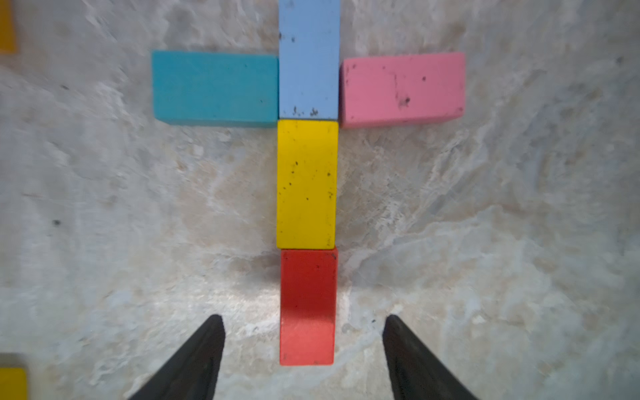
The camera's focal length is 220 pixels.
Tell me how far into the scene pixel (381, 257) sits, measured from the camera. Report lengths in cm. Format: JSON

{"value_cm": 13.3}

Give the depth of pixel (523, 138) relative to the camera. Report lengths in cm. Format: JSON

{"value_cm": 13.1}

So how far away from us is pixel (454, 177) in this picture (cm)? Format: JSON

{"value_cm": 13.1}

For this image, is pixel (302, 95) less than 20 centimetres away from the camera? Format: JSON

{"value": true}

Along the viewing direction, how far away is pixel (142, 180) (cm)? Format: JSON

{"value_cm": 12.2}

